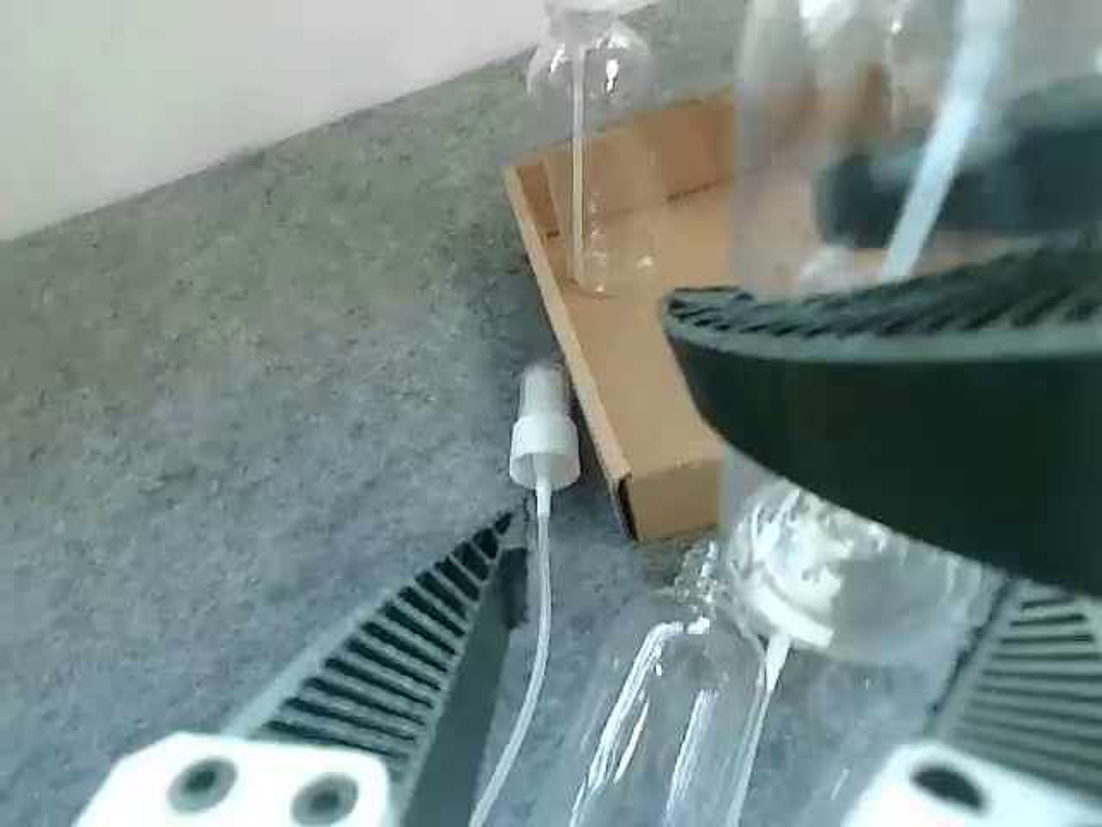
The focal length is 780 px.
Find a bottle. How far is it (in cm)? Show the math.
Location: (660, 745)
Edge pixels: (595, 671), (756, 739)
Apparent size = √((756 − 595)² + (739 − 671)²) = 175 px
Actual size ≈ 4.6 cm
Depth = focal length × actual size / apparent size = 780 × 4.6 / 175 = 20.5 cm
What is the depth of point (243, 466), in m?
0.285
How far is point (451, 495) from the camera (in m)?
0.261
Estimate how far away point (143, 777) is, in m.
0.073
